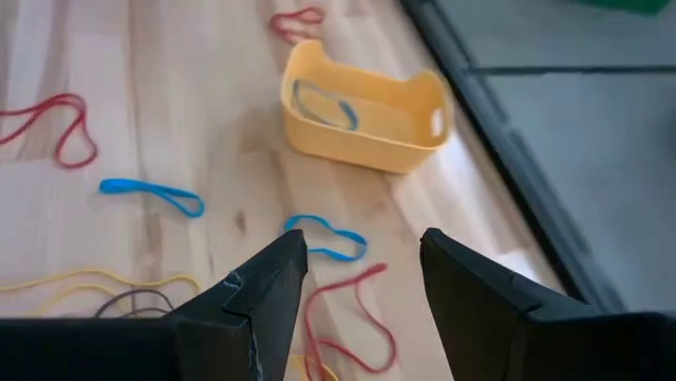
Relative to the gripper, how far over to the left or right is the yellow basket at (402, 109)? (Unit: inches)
The lateral offset of the yellow basket at (402, 109) from the gripper fingertips is 2.4 inches right.
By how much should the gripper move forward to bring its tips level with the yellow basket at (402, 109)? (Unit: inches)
Projected onto the approach axis, the distance from the fingertips to the yellow basket at (402, 109) comes to 11.4 inches.
